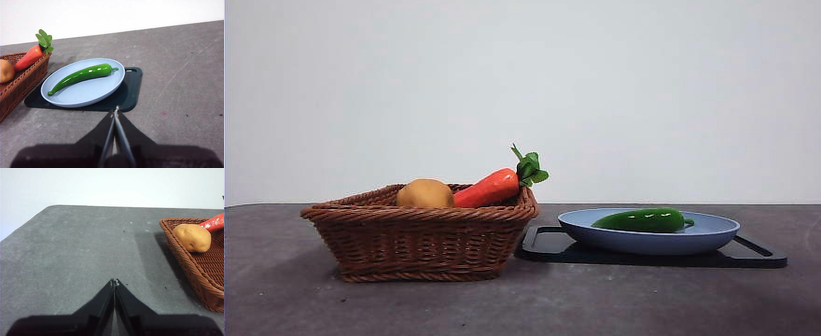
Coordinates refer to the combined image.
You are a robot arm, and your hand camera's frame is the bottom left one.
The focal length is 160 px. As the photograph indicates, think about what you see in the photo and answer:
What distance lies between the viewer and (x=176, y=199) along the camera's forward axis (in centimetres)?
73.7

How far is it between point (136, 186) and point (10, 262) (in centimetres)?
56.8

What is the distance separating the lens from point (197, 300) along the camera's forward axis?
0.279 metres

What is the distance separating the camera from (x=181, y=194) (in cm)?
72.5

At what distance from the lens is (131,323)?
6.8 centimetres

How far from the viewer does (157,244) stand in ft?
1.462

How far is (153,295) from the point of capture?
28.6cm

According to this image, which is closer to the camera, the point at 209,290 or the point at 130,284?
the point at 209,290

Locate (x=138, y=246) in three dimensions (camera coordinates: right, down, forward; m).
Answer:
(0.066, -0.015, 0.433)

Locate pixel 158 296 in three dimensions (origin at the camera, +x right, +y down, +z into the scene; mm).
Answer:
(79, 79, 284)

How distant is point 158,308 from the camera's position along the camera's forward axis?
263 mm

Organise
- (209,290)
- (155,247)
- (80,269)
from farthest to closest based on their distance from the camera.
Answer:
(155,247), (80,269), (209,290)

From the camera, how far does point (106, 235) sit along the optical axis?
48.3 centimetres

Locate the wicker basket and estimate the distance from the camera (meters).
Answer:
(196,269), 0.251 meters

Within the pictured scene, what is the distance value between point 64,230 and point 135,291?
0.324m

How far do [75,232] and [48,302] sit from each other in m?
0.274

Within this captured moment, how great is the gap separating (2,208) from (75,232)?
474mm

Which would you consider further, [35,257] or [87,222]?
[87,222]
